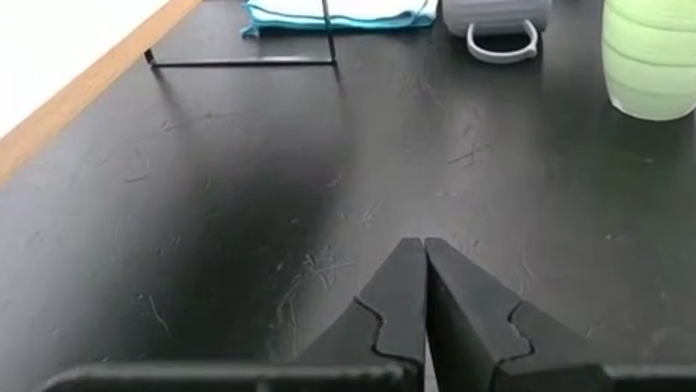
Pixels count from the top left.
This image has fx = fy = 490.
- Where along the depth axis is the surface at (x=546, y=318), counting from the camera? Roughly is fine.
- Approx. 7 cm.
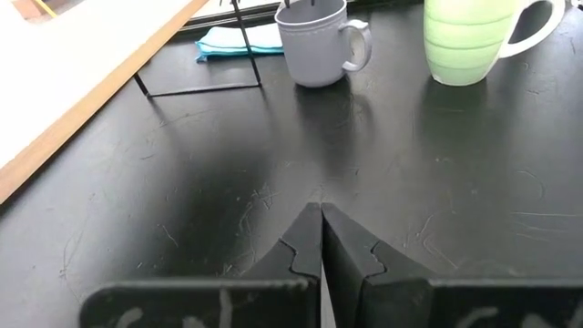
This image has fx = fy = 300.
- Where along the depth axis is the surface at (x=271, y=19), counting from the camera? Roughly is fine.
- Approx. 60 cm.
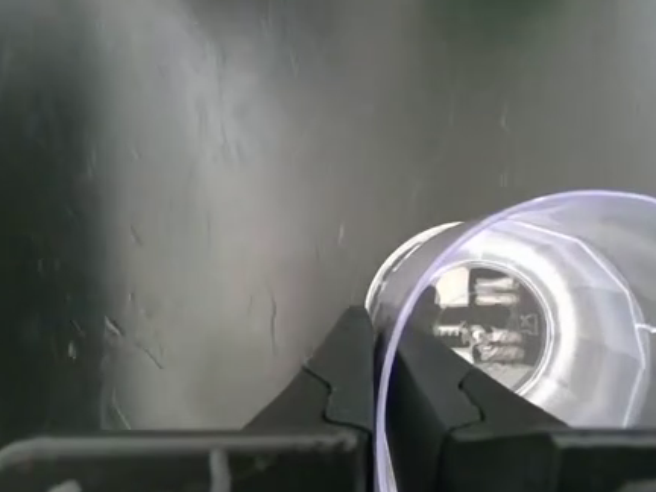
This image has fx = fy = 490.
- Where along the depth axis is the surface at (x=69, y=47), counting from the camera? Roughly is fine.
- Approx. 22 cm.
